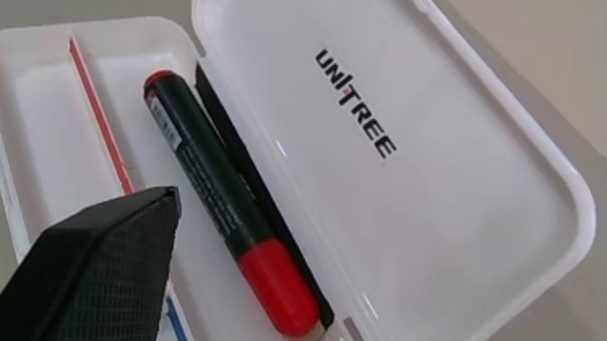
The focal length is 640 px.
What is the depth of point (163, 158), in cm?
25.0
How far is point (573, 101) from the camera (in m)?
0.350
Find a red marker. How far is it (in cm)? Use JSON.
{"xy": [266, 265], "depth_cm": 21.3}
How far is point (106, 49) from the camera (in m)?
0.273
